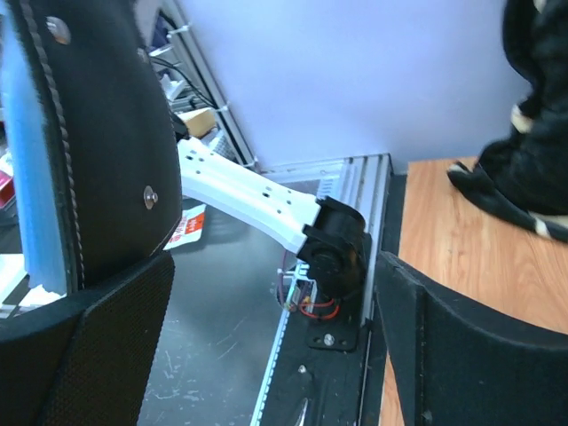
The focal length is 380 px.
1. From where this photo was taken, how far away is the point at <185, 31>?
658mm
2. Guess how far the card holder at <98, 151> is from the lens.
110mm
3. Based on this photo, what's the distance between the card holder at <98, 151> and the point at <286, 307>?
492mm
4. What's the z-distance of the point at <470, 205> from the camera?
591mm
